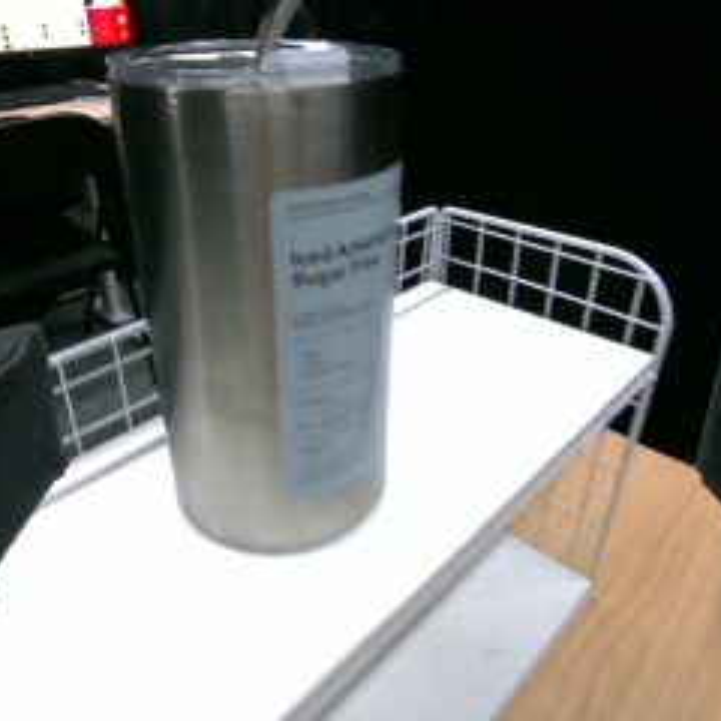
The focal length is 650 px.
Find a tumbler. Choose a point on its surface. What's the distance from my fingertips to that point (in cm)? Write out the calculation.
Where the fingertips would meet: at (391, 372), depth ~ 11.2 cm
Tumbler: at (268, 283), depth ~ 18.0 cm
Ahead = object depth - fingertip depth = 18.0 - 11.2 = 6.8 cm
Right of the fingertips ~ -2.8 cm
Down from the fingertips ~ -2.3 cm
Straight-line distance = sqrt(ahead**2 + right**2 + down**2) = sqrt(6.8**2 + (-2.8)**2 + (-2.3)**2) = 7.7 cm
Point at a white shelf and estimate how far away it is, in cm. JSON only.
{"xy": [479, 392], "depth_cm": 32.4}
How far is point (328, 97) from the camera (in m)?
0.160
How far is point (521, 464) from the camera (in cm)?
27.5
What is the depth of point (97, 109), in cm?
164.9
